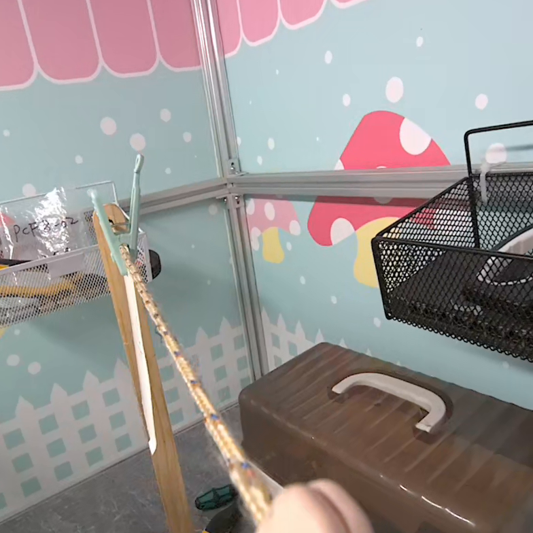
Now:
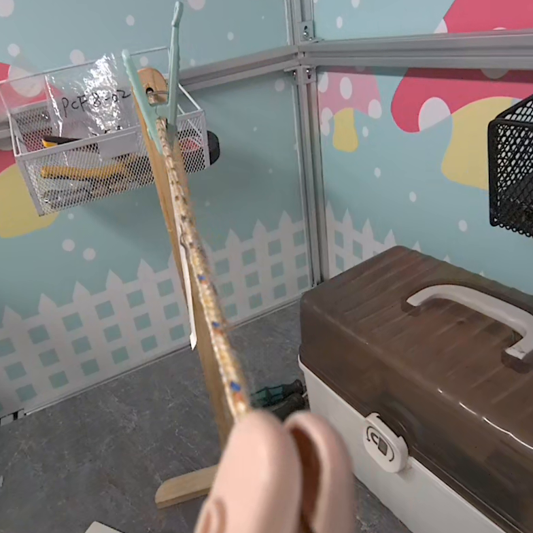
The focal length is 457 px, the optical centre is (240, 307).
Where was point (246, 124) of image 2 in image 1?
[185, 243]
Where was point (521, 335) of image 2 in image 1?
[427, 411]
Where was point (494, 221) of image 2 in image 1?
[389, 315]
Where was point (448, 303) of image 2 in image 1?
[366, 389]
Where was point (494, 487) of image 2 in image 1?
out of view
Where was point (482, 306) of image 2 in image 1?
[394, 389]
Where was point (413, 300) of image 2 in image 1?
[337, 389]
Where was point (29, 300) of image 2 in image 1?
out of view
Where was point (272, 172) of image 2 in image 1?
[210, 283]
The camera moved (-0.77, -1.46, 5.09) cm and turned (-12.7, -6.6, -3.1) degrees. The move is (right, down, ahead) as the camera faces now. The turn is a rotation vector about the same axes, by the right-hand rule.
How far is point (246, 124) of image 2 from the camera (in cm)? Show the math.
Match in image 1: (185, 243)
Lens distortion: small, but non-square pixels can throw off triangulation
Depth ≈ 81.4 cm
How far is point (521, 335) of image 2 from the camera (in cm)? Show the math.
Match in image 1: (427, 411)
Lens distortion: small, but non-square pixels can throw off triangulation
Depth ≈ 41.0 cm
